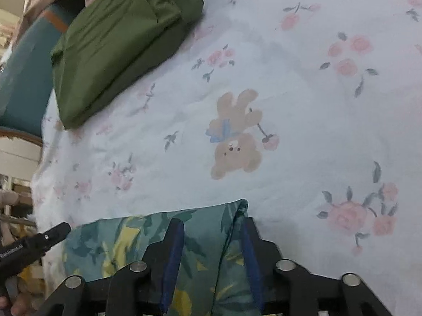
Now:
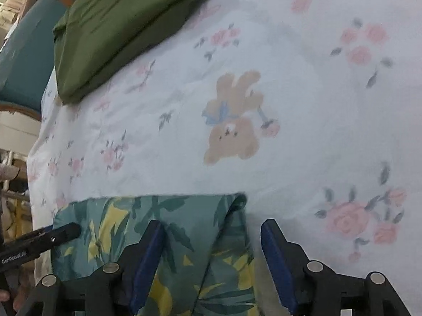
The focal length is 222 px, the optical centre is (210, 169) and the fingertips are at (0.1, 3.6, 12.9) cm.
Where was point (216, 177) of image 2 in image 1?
[224, 191]
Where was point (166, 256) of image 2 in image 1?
[182, 262]
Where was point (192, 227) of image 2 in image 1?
[201, 235]
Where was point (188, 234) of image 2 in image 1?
[198, 242]
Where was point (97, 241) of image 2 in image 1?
[112, 260]
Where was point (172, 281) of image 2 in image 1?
[189, 285]
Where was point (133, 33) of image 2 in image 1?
[131, 57]
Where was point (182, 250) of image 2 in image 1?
[195, 257]
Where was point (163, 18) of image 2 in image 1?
[159, 41]
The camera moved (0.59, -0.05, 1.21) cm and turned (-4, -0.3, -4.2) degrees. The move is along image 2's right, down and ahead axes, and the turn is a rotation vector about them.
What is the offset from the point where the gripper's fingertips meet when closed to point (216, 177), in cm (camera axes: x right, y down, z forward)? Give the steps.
Same point in image 1: (224, 191)
Lens distortion: small
With the camera's turn undone = (224, 191) rotated by (4, 0.3, 4.2) degrees = (224, 176)
Disparity in x = 224 - 216 = 8 px, too small to triangulate
Depth: about 14.2 cm
Right of the camera = (x - centre x) * depth / focal length = (216 - 210) * 14.2 / 222 = 0.4 cm
Down from the camera = (y - centre y) * depth / focal length = (177 - 169) * 14.2 / 222 = 0.5 cm
Offset = (right, down, depth) - fingertips = (0.4, 0.5, 14.2) - (0.1, 3.6, 12.9) = (0.3, -3.1, 1.3) cm
Between the fingers? no
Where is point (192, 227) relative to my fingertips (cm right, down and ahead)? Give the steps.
Same point in image 1: (201, 235)
Lens distortion: small
With the camera's turn undone = (201, 235) rotated by (4, 0.3, 4.2) degrees = (198, 218)
Disparity in y = 218 - 227 = -9 px, too small to triangulate
Depth: about 12.3 cm
Right of the camera = (x - centre x) * depth / focal length = (192 - 210) * 12.3 / 222 = -1.0 cm
Down from the camera = (y - centre y) * depth / focal length = (227 - 169) * 12.3 / 222 = 3.2 cm
Offset = (right, down, depth) - fingertips = (-1.0, 3.2, 12.3) - (0.1, 3.6, 12.9) = (-1.1, -0.4, -0.6) cm
Between the fingers? yes
